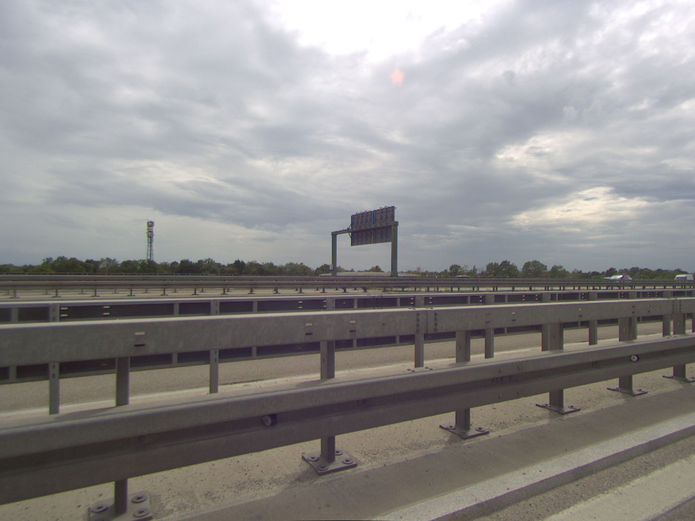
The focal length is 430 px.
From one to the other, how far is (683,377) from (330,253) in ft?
188

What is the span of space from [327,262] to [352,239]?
593 cm

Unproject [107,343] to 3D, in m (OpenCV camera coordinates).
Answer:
(-4.49, 1.49, 7.99)

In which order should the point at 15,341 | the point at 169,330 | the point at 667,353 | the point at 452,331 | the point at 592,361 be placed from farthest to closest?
the point at 169,330 → the point at 15,341 → the point at 667,353 → the point at 592,361 → the point at 452,331

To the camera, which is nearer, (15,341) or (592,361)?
(592,361)

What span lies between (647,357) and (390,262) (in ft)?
148

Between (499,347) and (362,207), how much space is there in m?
48.4

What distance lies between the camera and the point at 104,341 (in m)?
8.07

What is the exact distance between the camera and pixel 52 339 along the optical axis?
27.0 feet

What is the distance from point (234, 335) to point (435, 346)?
13.6 ft

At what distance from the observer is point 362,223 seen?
54.8 m

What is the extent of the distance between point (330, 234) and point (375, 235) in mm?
10392

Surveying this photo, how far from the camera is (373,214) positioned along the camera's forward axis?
54.2 m

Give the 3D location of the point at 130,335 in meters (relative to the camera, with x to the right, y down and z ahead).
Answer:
(-4.50, 1.49, 8.86)

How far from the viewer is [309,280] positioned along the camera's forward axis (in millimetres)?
22449

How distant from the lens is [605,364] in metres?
4.19

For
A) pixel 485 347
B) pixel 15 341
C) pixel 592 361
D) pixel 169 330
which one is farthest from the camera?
pixel 169 330

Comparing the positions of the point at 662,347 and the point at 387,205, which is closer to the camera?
the point at 662,347

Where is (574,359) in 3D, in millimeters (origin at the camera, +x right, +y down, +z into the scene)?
(2082, 869, 3928)

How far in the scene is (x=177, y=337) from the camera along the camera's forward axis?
8676 millimetres

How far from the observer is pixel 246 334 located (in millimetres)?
9055

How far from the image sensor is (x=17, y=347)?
291 inches

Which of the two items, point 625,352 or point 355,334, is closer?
point 355,334
